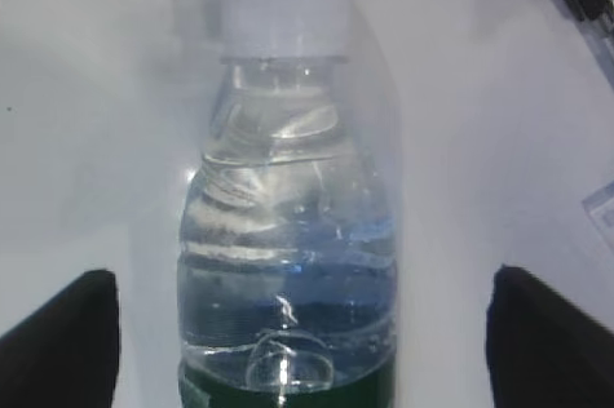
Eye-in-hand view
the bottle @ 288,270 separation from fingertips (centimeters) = 3.2
